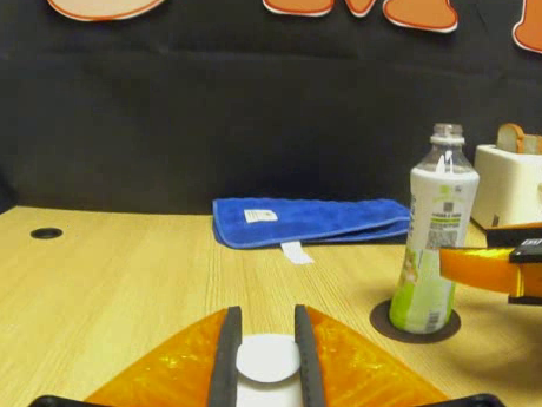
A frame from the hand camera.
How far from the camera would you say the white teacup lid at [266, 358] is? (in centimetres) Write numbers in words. Eleven centimetres
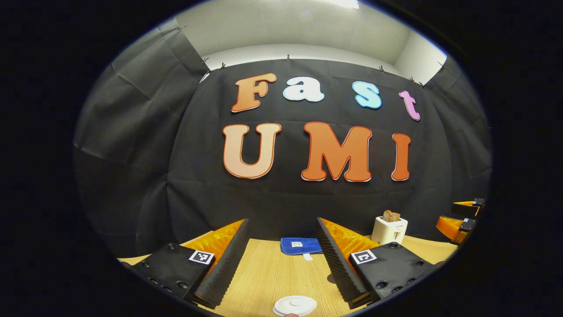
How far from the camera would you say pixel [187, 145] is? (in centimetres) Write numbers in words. Sixty-six centimetres
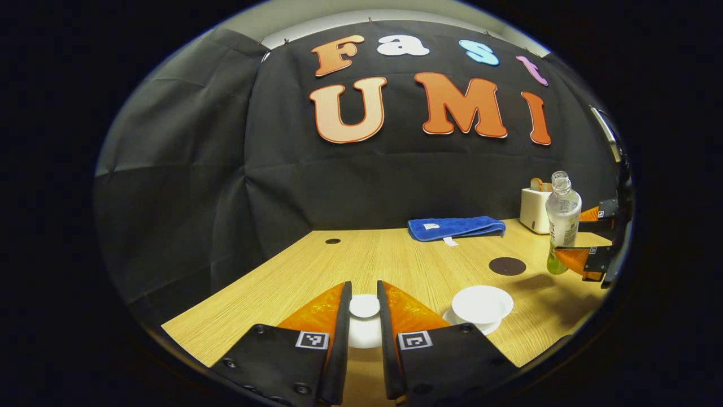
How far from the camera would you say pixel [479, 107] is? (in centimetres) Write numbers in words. Forty-six centimetres
